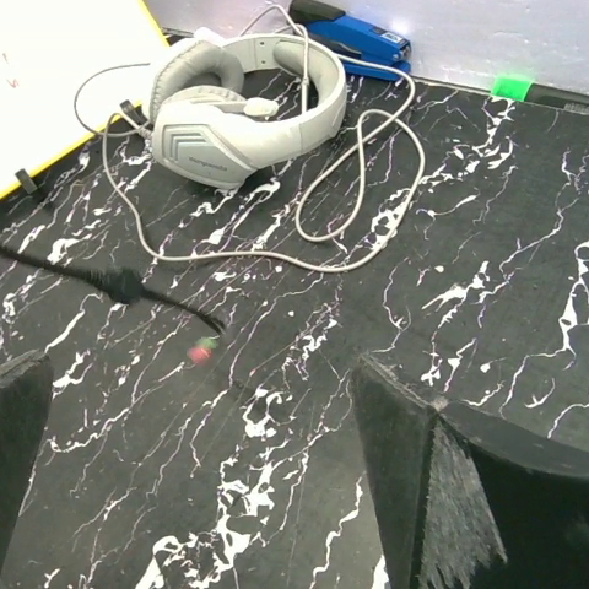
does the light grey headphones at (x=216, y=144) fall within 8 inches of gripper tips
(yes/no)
no
